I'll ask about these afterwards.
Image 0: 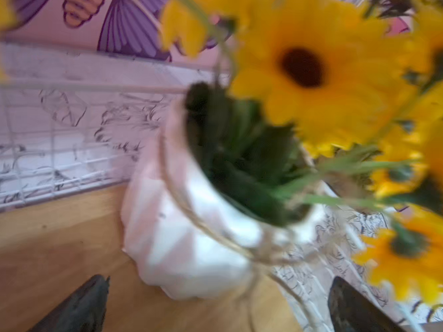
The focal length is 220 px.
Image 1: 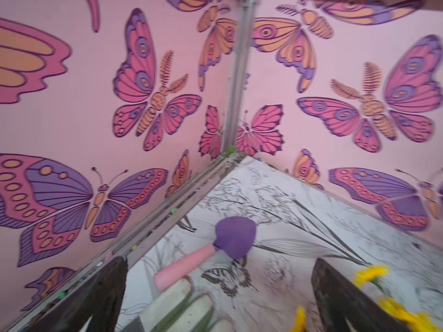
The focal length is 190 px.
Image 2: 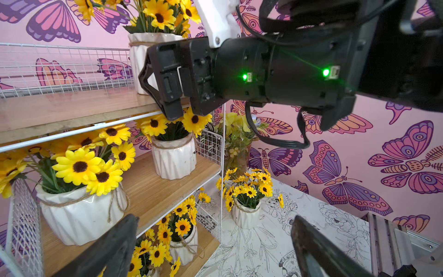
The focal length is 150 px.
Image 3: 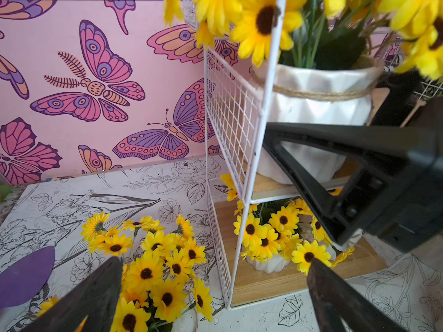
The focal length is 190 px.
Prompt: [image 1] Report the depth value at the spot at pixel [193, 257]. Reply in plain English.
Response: Somewhere near 31.8 centimetres.

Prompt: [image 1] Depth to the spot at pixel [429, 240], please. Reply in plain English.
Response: 41.8 centimetres, roughly.

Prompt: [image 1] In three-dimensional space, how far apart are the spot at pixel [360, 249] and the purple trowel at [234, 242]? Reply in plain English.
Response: Around 26.1 centimetres.

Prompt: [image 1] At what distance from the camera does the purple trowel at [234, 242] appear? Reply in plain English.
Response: 35.3 centimetres, roughly.

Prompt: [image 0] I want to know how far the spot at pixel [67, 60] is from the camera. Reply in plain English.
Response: I'd estimate 19.9 centimetres.

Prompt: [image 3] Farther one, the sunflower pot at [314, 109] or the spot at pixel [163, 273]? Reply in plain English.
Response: The spot at pixel [163, 273] lies farther out.

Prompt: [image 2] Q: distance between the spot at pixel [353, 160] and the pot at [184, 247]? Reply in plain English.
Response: About 59.6 centimetres, straight-line.

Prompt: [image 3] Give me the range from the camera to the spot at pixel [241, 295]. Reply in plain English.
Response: The depth is 31.0 centimetres.

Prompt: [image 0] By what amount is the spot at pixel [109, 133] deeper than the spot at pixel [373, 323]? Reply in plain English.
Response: 10.5 centimetres farther.

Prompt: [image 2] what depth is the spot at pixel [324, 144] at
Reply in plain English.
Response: About 57.1 centimetres.

